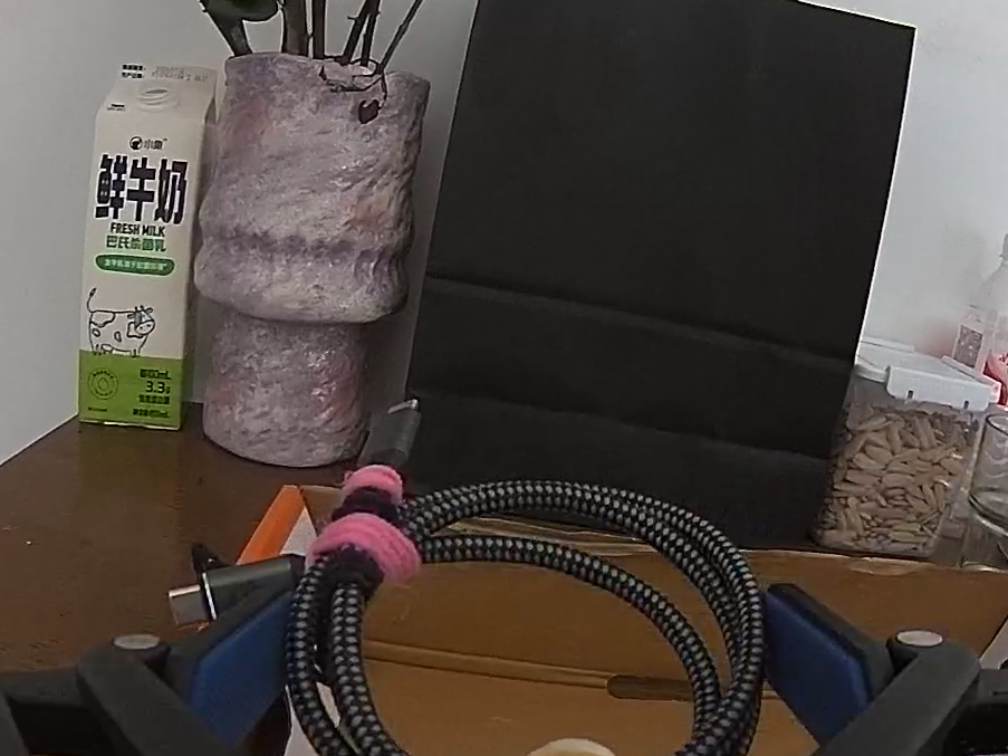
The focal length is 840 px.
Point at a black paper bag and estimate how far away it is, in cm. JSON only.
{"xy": [671, 160], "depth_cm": 44.3}
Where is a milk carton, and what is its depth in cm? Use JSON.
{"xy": [150, 125], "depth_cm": 44.9}
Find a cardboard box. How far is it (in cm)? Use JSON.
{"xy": [485, 664], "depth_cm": 32.0}
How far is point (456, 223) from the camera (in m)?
0.450
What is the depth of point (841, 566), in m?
0.317
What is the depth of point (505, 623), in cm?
31.9
